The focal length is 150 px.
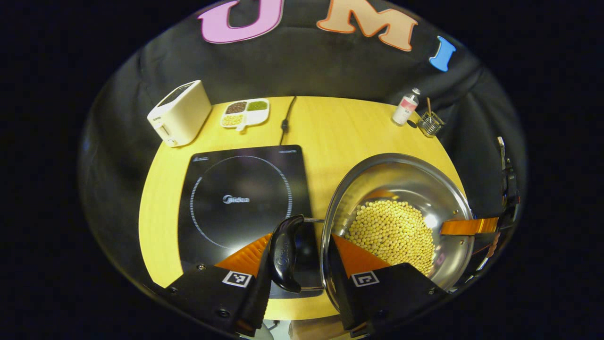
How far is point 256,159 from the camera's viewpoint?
0.293m

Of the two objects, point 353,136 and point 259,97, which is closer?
point 353,136

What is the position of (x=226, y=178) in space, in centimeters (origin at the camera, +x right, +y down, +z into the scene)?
(-14.6, 1.1, 26.5)

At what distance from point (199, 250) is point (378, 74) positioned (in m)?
0.801

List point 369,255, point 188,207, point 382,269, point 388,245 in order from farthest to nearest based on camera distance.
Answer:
point 188,207, point 388,245, point 369,255, point 382,269

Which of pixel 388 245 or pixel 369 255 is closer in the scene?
pixel 369 255

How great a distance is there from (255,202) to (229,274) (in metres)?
0.189

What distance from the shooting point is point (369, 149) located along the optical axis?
0.397m

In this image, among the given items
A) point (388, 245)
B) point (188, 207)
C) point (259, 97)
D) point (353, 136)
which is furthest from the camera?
point (259, 97)

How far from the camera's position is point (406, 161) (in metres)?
0.179

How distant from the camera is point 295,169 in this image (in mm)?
293

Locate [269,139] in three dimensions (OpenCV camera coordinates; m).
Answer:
(-0.088, -0.105, 0.391)

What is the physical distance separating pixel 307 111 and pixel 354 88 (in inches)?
9.25

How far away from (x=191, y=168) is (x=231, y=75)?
0.386 m

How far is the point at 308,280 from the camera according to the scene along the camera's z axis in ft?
0.557

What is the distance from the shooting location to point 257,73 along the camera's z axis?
389 mm

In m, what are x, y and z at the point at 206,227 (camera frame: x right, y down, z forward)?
(-0.168, 0.107, 0.211)

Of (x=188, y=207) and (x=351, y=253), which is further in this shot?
(x=188, y=207)

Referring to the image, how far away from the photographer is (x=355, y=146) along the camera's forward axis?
399 millimetres

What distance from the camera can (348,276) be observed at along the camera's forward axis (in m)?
0.068

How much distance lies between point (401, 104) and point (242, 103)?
0.560 m

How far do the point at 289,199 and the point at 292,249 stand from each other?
149 mm

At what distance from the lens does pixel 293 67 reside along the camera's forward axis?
0.386m
